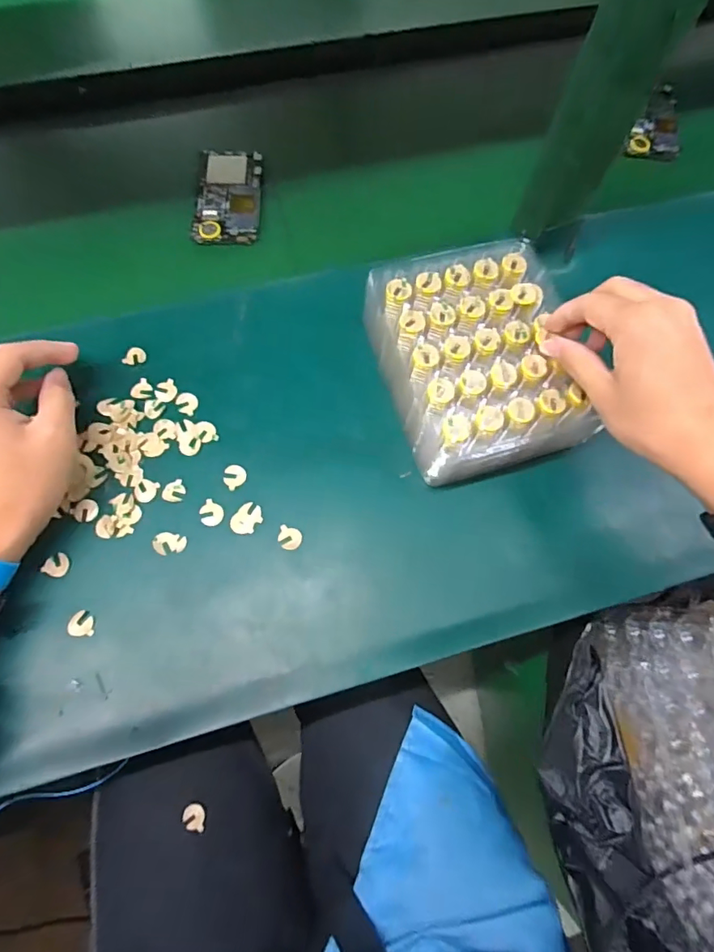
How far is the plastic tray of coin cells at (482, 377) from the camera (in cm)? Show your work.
Opposite edges: (440, 252), (515, 465)
Actual size: about 18.2 cm
Size in pixels = sqrt((515 - 440)^2 + (465 - 252)^2) = 226 px
Focal length: about 500 px
Distance from the camera = focal length * actual size / size in pixels = 500 * 18.2 / 226 = 40.3 cm
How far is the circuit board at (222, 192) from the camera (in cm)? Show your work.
Opposite edges: (226, 151), (226, 245)
Actual size: about 9.6 cm
Size in pixels = 245 - 151 = 94 px
Distance from the camera = focal length * actual size / size in pixels = 500 * 9.6 / 94 = 51.1 cm
